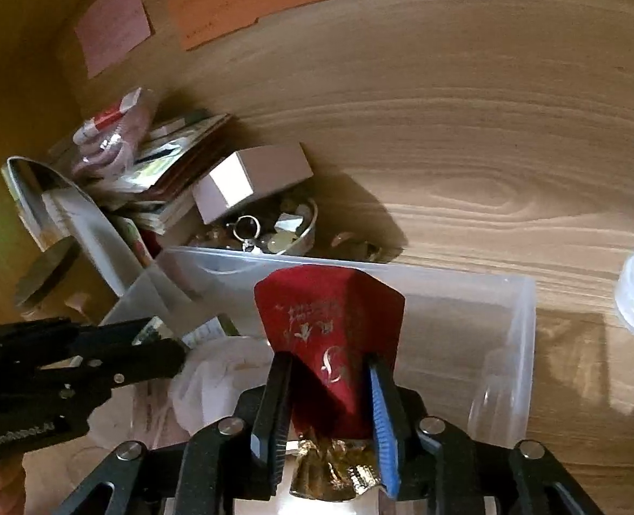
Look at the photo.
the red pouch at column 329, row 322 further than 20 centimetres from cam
no

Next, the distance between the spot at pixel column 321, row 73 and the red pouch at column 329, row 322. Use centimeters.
18.9

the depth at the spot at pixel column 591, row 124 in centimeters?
14.5

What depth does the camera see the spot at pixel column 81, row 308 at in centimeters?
20.2

